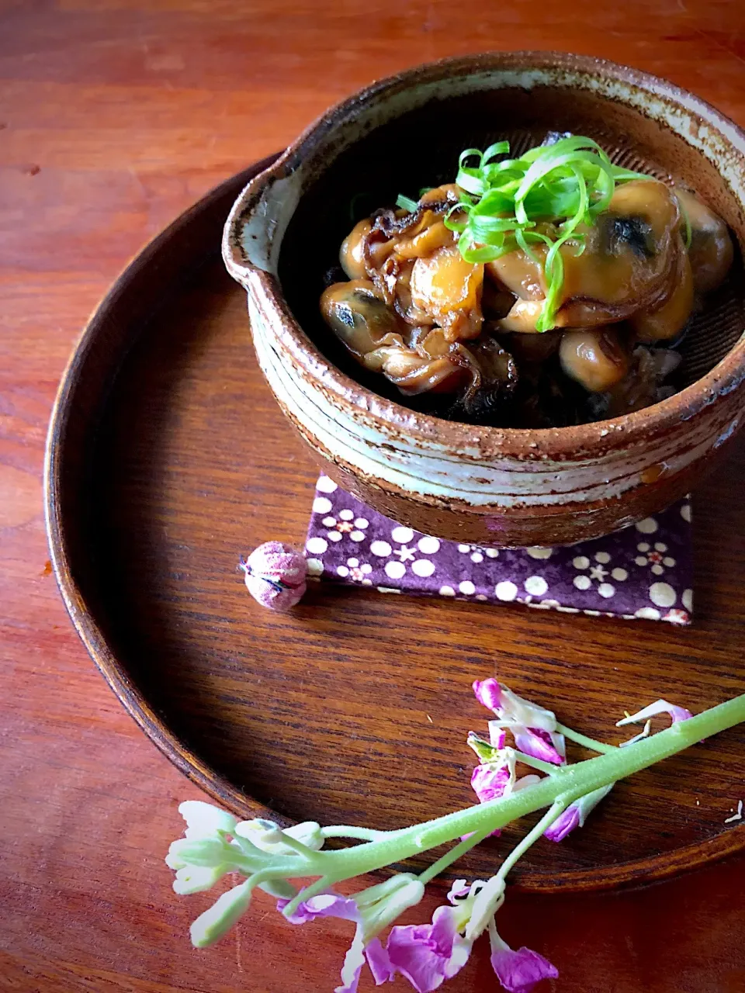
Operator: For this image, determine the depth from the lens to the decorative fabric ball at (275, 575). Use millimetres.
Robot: 291 millimetres
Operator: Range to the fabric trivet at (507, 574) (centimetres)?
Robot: 29.6 centimetres
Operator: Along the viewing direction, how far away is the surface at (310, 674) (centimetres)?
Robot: 28.9 centimetres
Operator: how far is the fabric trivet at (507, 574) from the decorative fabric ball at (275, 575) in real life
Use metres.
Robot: 0.057 metres
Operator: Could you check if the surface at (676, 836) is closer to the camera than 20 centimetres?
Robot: no
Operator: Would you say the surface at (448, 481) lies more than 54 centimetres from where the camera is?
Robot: no
